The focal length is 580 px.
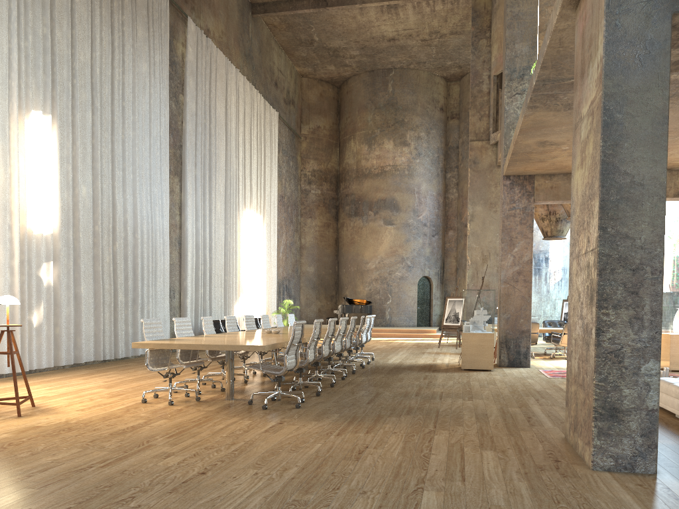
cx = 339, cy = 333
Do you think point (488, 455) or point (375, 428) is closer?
point (488, 455)

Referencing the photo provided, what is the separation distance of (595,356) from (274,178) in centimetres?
1946

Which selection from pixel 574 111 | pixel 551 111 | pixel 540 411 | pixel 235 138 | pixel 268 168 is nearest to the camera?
pixel 574 111

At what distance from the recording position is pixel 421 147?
1007 inches

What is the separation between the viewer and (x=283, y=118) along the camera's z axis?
23768 mm

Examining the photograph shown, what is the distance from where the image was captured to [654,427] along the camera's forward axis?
13.8ft

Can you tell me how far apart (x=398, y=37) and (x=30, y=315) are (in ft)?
60.2

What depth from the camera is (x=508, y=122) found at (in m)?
11.6

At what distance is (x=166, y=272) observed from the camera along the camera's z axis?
557 inches

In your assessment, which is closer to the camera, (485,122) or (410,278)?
(485,122)

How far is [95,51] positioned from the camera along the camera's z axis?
11.2 metres

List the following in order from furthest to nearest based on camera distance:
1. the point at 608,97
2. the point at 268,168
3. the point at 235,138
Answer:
the point at 268,168
the point at 235,138
the point at 608,97

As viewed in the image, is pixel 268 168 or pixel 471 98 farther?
pixel 268 168

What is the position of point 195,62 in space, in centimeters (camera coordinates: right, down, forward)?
(-383, -719, 1547)

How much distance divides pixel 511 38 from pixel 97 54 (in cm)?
812

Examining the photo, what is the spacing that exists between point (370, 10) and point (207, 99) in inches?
311

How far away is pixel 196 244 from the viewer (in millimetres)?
15794

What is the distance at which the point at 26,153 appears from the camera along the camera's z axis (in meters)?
9.59

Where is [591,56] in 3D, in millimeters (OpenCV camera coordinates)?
(1964, -2154, 4535)

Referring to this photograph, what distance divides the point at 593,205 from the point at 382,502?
8.95 ft

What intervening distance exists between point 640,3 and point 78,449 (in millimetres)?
5424

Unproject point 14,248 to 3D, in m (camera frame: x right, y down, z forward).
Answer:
(-5.20, -1.36, 9.33)

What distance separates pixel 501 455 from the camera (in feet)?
15.4
